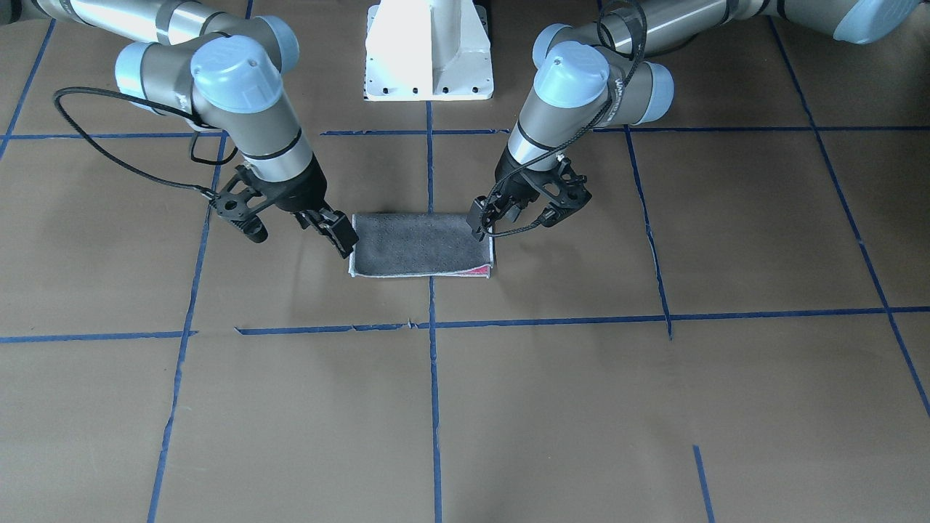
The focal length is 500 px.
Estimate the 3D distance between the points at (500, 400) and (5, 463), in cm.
72.5
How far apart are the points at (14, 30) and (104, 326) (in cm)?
73.6
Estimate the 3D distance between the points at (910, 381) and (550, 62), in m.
0.809
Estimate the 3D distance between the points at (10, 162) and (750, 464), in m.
1.371
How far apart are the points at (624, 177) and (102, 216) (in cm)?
95.7
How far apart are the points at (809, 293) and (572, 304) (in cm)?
42.4
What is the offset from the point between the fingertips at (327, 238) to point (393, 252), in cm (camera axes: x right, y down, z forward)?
8.5, 1.8, 11.2
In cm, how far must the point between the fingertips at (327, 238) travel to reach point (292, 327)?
16.9
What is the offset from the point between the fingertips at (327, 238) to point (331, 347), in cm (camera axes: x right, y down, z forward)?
-0.5, 17.4, 4.4
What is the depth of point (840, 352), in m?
0.844
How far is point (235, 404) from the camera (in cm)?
77.3
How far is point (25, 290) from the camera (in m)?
0.828
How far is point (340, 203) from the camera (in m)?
0.925
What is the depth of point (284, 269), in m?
0.863
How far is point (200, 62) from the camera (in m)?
0.487
